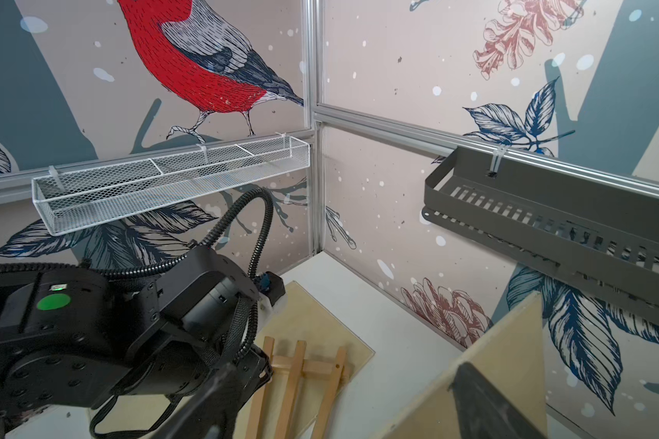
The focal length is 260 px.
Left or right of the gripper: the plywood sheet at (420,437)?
right
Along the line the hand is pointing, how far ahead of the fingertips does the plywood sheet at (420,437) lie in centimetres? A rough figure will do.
5
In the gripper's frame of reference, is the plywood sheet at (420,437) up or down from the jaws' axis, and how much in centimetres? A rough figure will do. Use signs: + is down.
+14
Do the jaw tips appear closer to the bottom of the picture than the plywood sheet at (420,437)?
no
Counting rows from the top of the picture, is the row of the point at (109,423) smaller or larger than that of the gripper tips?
larger
